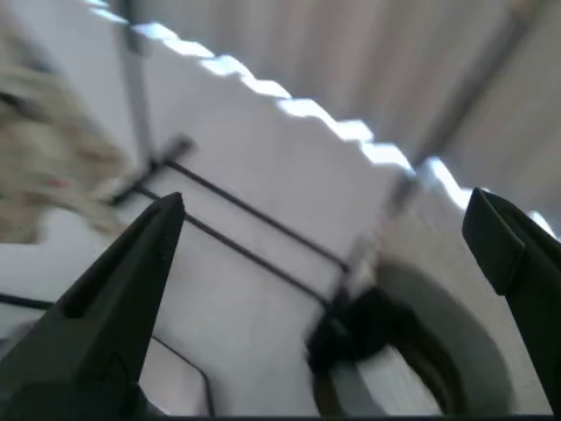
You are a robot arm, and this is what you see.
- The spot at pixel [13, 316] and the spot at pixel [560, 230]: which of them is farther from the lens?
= spot at pixel [560, 230]
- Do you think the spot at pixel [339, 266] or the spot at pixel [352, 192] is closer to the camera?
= spot at pixel [339, 266]
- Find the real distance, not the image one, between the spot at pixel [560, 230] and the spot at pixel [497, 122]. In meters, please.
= 0.51
